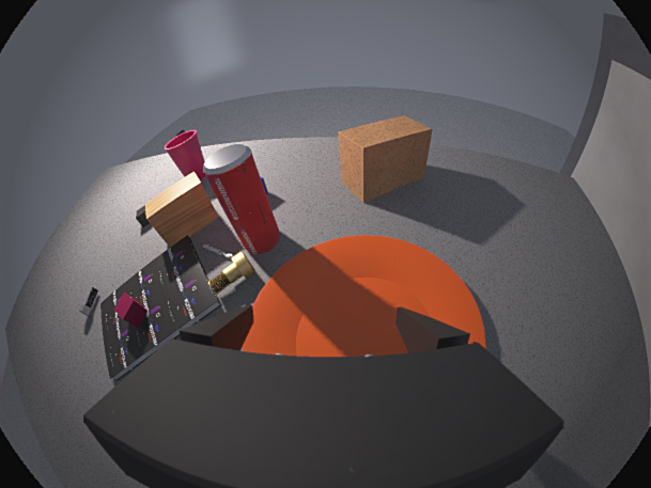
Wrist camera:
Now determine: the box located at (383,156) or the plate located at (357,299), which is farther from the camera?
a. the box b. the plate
a. the box

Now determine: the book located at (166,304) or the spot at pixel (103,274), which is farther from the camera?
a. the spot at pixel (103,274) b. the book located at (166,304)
a. the spot at pixel (103,274)

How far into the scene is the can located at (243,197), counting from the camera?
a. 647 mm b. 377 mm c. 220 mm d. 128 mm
c. 220 mm

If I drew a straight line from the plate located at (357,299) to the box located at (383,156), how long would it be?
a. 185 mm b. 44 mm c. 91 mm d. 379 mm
a. 185 mm

